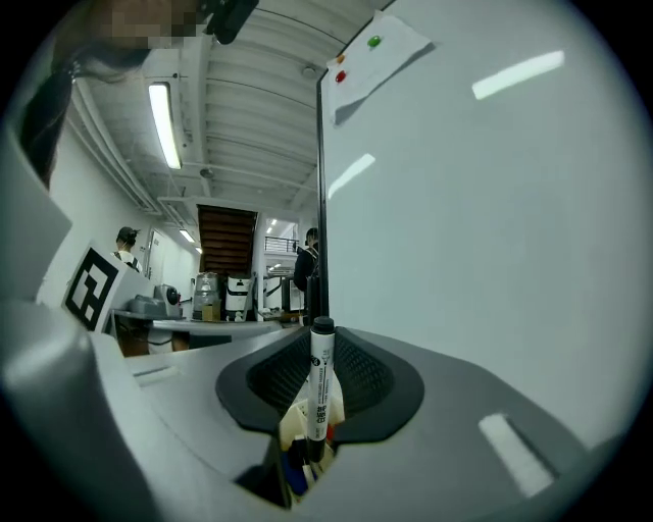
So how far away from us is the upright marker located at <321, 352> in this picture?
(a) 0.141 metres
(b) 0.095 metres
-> b
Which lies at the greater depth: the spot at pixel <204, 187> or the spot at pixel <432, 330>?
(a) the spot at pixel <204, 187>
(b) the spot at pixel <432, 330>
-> a
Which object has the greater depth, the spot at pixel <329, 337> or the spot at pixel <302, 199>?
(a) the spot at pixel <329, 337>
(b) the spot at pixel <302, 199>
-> b
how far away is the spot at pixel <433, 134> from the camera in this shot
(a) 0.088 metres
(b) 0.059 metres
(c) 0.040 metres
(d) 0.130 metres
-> a
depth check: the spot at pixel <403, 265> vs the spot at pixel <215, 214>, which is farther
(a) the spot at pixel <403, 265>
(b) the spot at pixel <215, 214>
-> b
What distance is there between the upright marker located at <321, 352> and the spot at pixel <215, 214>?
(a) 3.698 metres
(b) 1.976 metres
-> a
